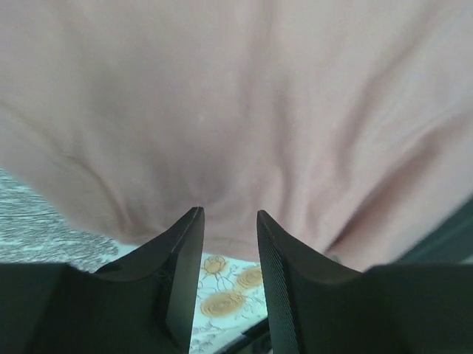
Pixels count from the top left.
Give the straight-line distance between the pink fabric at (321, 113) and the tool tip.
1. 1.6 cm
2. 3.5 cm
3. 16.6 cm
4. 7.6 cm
4.
